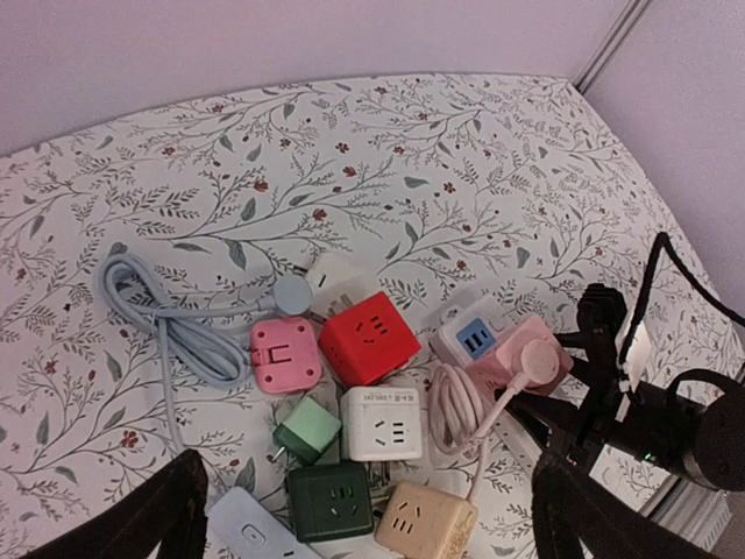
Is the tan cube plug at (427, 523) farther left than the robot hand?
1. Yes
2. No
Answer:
2
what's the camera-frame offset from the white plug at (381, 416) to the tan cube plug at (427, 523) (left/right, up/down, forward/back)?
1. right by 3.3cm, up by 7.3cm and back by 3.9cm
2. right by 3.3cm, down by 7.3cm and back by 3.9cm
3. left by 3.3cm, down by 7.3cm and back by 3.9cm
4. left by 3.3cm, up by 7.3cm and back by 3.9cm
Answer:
2
